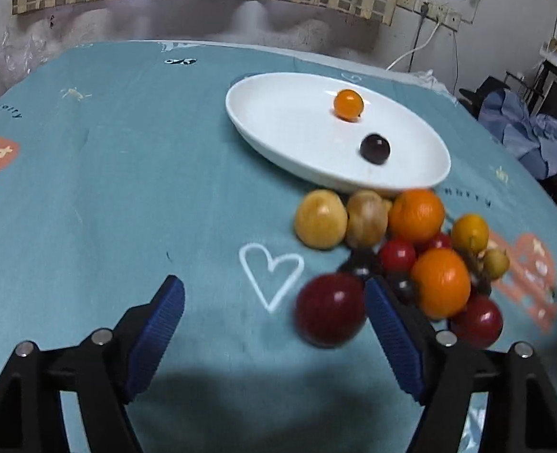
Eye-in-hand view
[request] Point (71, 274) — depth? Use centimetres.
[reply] 15
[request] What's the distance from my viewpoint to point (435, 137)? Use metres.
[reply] 0.31
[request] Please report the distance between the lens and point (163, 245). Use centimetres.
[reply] 18
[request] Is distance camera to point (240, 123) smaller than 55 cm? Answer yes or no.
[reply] yes
